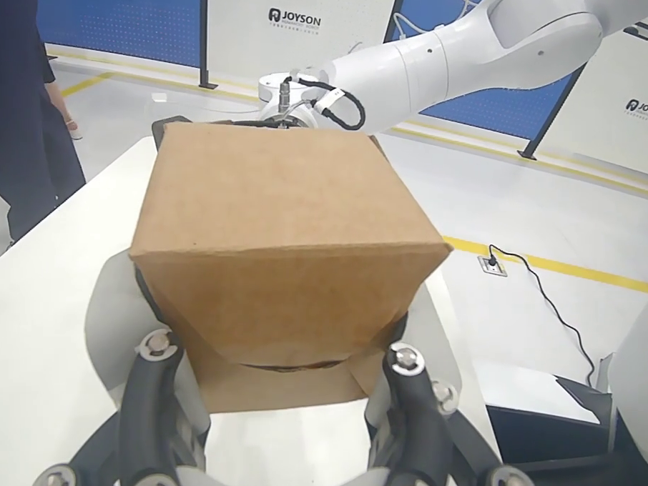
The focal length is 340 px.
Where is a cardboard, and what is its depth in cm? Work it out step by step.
Location: (282, 251)
Edge pixels: (137, 264), (424, 278)
Span in the image = sqrt((424 - 137)^2 + (278 - 264)^2) = 287 px
Actual span: about 7.3 cm
Depth = focal length * actual span / span in the image = 340 * 7.3 / 287 = 8.6 cm
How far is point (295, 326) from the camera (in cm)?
9.9
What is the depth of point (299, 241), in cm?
8.1
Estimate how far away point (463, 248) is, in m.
1.761
